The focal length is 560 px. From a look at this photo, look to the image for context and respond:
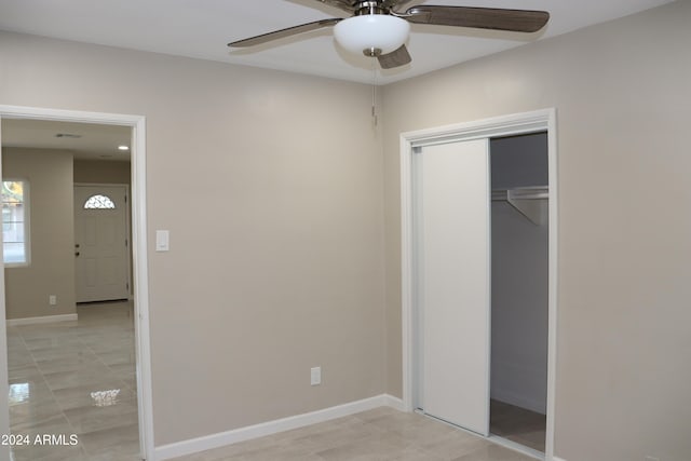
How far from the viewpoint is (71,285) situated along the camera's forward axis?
8.20m

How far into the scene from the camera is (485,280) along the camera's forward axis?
3725 millimetres

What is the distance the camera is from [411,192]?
13.7ft

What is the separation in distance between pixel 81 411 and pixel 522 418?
11.1 ft

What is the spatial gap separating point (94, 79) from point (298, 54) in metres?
1.21

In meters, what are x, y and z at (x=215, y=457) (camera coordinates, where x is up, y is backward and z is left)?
(-1.41, -3.47, 0.81)

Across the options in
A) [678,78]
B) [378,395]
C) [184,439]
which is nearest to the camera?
[678,78]

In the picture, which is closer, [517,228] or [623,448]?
[623,448]

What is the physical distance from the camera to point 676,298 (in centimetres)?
268

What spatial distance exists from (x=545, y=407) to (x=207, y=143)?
3.15 metres

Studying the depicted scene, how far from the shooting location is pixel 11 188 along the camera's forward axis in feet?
26.3

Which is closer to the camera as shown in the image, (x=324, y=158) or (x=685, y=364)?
(x=685, y=364)

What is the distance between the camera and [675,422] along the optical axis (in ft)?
8.86

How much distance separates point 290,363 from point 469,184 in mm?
1772

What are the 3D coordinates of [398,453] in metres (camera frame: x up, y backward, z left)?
(-1.41, -3.50, -0.34)

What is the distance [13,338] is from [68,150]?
2.83m

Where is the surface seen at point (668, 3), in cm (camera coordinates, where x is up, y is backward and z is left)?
(108, -265, -154)

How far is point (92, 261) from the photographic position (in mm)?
9617

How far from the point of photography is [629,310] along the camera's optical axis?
2.86 m

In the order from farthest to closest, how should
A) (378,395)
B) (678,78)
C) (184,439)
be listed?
(378,395)
(184,439)
(678,78)

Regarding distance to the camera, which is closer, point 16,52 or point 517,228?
point 16,52

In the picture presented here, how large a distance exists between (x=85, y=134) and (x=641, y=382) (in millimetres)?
6203

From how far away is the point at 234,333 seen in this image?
371cm
